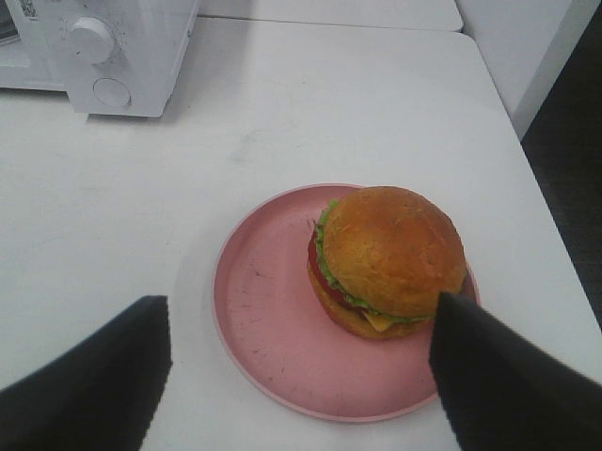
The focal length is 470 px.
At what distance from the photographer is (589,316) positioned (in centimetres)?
40.3

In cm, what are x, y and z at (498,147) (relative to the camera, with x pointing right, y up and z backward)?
(22.3, 6.7, -53.6)

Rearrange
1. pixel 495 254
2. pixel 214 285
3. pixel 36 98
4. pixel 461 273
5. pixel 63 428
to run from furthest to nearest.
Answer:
1. pixel 36 98
2. pixel 495 254
3. pixel 214 285
4. pixel 461 273
5. pixel 63 428

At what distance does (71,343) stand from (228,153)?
0.235m

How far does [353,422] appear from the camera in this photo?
0.312 meters

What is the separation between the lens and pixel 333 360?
0.360 m

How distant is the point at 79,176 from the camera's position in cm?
47.2

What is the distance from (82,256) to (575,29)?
531 mm

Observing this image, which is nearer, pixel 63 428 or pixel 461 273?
pixel 63 428

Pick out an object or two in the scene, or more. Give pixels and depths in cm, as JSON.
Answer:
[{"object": "burger", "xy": [388, 258], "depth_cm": 30.9}]

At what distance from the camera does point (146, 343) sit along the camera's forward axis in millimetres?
101

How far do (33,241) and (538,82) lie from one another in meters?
0.547

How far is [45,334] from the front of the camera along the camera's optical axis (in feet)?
1.199

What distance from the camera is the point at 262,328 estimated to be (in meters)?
0.373

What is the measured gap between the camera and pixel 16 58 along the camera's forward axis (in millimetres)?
471

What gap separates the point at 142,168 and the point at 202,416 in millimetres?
257

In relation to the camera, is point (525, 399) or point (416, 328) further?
point (416, 328)

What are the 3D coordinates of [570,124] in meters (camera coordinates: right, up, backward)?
(0.944, 0.290, -1.664)
